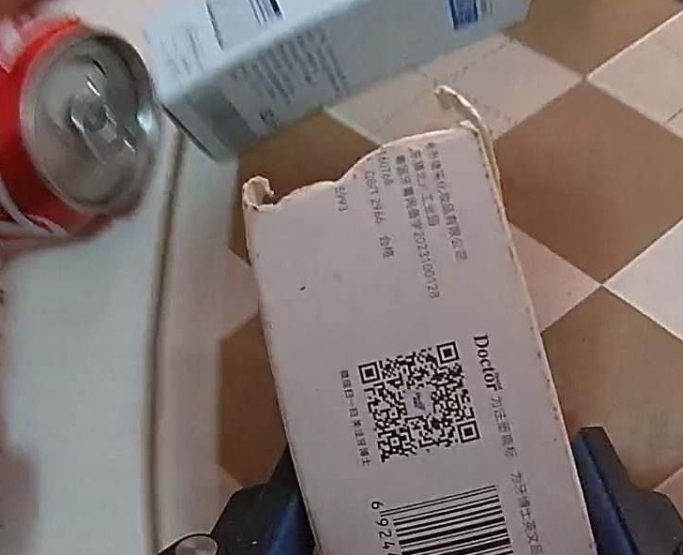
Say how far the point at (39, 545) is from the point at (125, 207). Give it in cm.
11.7 cm
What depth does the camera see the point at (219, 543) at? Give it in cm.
8.3 cm
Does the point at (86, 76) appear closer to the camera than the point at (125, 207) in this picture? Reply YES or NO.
YES
